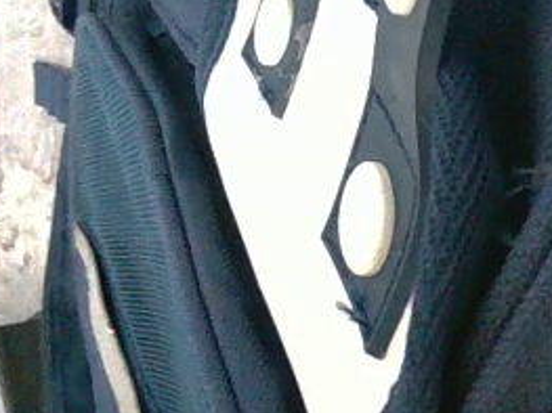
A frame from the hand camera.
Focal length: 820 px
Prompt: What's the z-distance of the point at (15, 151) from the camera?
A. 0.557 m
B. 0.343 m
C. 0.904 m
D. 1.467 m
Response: A

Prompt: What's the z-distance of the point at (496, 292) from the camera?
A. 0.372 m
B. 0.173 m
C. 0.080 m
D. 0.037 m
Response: C

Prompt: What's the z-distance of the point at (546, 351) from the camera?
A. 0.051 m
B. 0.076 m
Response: B

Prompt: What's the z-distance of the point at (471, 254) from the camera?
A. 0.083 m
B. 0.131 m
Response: A

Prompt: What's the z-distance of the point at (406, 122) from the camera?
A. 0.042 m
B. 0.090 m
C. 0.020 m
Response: B

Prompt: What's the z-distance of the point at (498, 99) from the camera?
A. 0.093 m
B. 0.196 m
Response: A

